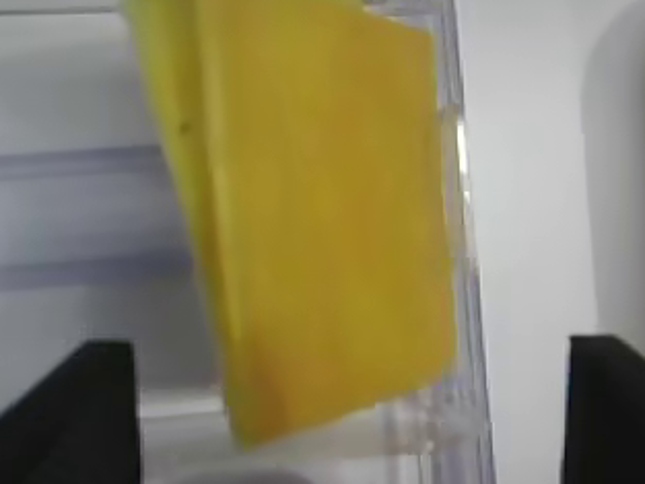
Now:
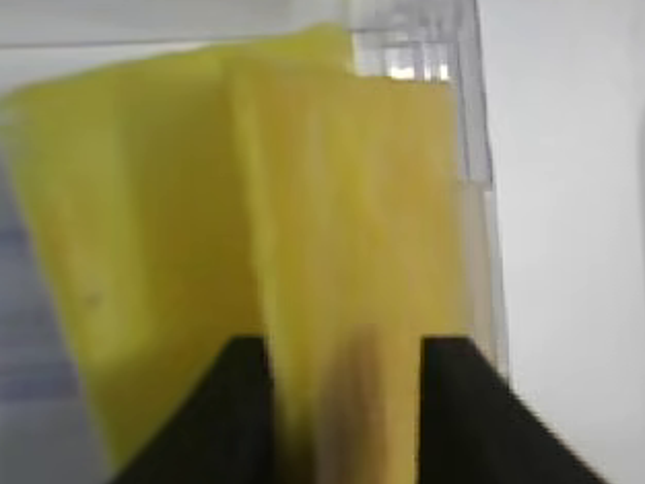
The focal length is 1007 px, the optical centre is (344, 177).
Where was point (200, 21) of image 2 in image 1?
out of view
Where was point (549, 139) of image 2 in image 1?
[511, 84]
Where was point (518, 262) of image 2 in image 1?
[488, 179]
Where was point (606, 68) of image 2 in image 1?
[555, 32]
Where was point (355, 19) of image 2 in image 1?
out of view
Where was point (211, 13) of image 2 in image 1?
out of view
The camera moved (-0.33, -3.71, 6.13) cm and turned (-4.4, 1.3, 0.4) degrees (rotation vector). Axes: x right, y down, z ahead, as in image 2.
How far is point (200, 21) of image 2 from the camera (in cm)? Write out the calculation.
Match in image 1: out of view, so can't triangulate
Estimated depth ≈ 20.0 cm
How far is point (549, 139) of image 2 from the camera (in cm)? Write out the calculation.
Match in image 1: (511, 84)
Lens distortion: small
Without the rotation = (511, 84) rotated by (4.4, -1.3, -0.4) degrees = (488, 5)
Parallax in y = 5 - 139 = -134 px
Pixels from centre = 5 - 177 = -172 px
Depth = (focal length * move down - pixels from centre * move ahead) / parallax = (1007 * (-3.71) - (-172) * 6.13) / (-134) = (-3735.97 - (-1054.36)) / (-134) = -2681.61 / (-134) = 20.0 cm
